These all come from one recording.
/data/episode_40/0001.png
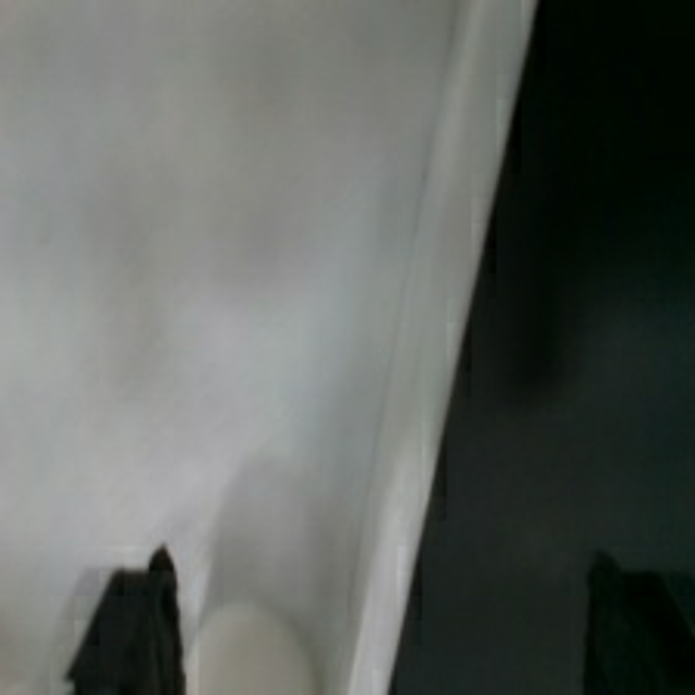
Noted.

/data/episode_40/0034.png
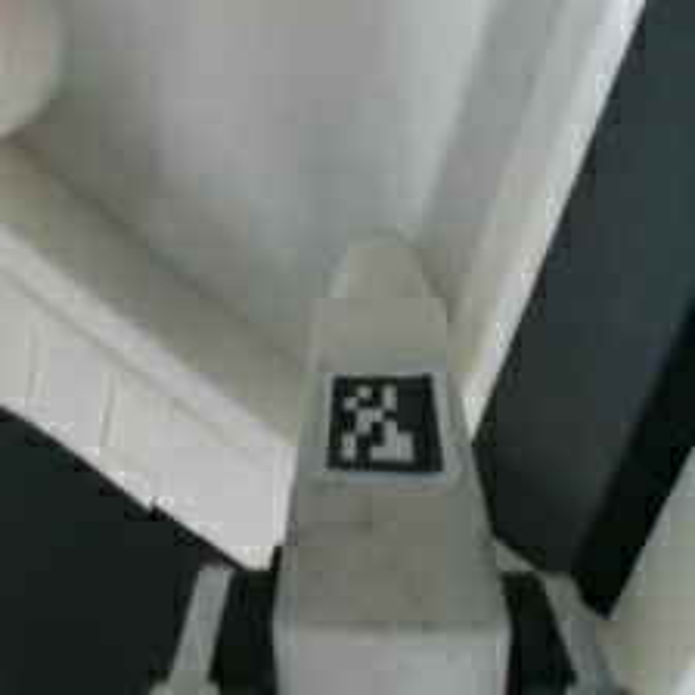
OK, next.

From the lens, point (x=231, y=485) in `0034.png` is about 5.2 inches away.
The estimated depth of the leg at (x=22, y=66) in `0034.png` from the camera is 5.1 inches.
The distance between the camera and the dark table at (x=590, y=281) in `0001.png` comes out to 4.0 inches.
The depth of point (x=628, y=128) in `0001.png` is 3.7 inches.
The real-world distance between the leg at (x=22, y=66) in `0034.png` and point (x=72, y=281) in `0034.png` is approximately 1.5 inches.
